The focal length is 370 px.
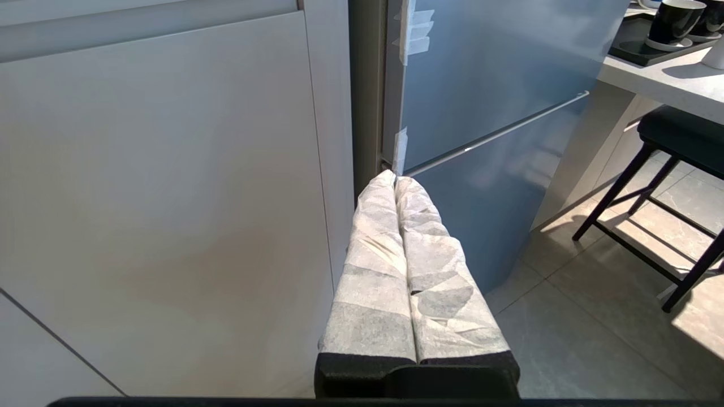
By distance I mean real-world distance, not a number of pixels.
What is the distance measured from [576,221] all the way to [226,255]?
160.3cm

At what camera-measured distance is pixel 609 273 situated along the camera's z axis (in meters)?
1.48

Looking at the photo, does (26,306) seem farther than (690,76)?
No

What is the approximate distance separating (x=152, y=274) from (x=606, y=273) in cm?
160.8

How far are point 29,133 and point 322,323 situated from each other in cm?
75.4

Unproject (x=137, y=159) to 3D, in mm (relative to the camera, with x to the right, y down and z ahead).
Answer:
(-286, -63, 481)

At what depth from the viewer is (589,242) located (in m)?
1.60

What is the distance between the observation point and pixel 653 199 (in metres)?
1.65

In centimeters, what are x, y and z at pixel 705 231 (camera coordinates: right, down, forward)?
(148.7, 10.0, 157.7)

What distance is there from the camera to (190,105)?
18.86 inches

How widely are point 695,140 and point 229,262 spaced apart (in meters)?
1.33

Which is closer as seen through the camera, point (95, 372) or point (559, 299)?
point (95, 372)

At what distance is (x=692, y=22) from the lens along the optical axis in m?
0.90

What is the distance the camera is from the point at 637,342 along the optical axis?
1284 mm

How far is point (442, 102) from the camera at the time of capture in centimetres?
61.6

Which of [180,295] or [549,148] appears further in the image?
[549,148]

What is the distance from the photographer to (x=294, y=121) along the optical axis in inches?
22.83
